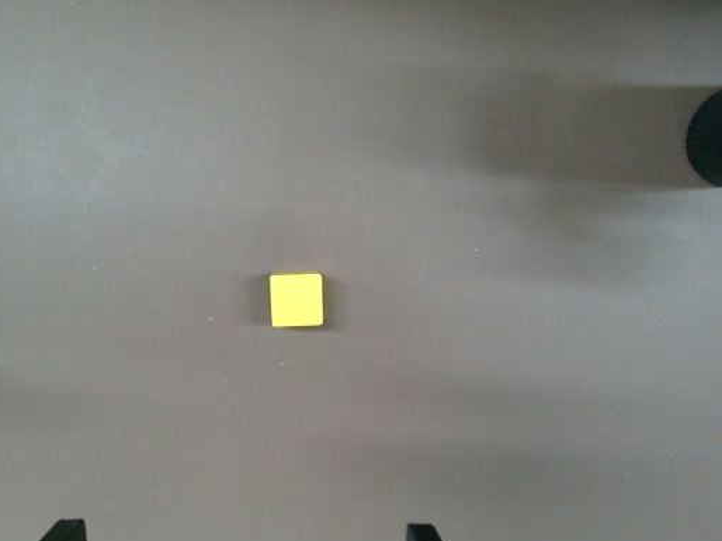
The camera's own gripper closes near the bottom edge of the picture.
- If I want the fingers aimed exactly at the yellow block, how do I shift them without going forward?
- Right by 2.5 centimeters; up by 6.1 centimeters
- Compute the depth of the yellow block in camera coordinates.
- 51.7 centimeters
